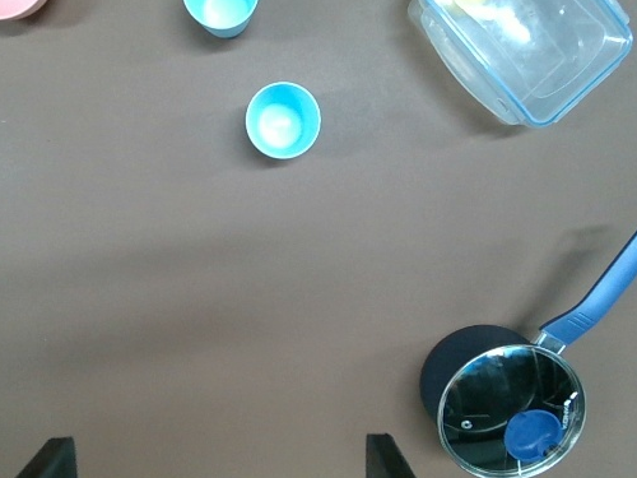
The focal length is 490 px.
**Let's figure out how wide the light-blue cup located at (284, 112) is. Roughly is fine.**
8 cm wide.

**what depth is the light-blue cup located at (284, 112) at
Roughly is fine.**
I'd estimate 57 cm.

